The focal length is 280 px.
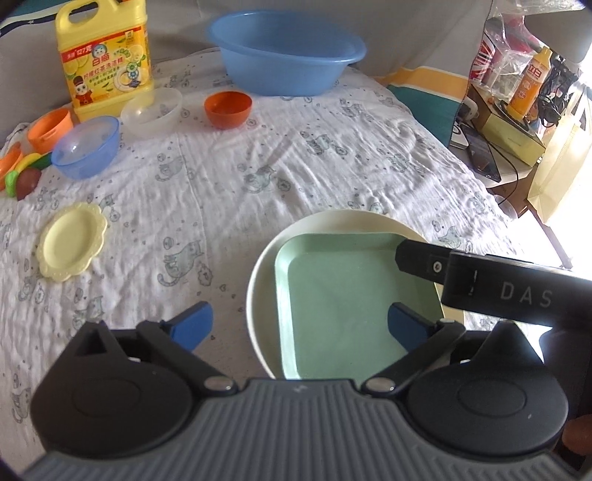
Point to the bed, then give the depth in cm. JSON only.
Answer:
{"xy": [333, 155], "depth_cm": 33.2}

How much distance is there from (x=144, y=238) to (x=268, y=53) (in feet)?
0.914

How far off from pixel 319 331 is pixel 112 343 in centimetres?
16.2

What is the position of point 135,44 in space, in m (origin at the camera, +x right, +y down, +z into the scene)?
(-0.237, -0.280, 0.271)

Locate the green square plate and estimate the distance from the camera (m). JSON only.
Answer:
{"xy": [340, 296], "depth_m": 0.225}

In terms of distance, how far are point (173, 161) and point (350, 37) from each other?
0.388 m

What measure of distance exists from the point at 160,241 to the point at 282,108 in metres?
0.273

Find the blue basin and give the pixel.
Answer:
(285,51)

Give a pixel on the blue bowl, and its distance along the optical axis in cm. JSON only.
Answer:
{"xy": [86, 146], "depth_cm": 27.7}

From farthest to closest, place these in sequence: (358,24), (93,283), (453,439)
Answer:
1. (358,24)
2. (93,283)
3. (453,439)

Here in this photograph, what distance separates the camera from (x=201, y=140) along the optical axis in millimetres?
325

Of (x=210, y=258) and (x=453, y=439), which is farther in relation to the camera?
(x=210, y=258)

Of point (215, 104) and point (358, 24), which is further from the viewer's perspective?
point (358, 24)

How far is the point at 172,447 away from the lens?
3.7 cm

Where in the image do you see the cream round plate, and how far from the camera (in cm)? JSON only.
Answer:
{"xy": [258, 281], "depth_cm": 21.1}

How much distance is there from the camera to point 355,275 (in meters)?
0.235

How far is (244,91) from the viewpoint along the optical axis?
402mm

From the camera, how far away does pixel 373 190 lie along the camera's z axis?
12.03 inches

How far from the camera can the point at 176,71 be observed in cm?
40.9

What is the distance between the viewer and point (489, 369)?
0.184 feet

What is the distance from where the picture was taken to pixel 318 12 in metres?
0.436

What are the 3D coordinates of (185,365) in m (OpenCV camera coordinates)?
(-0.032, 0.036, 0.067)
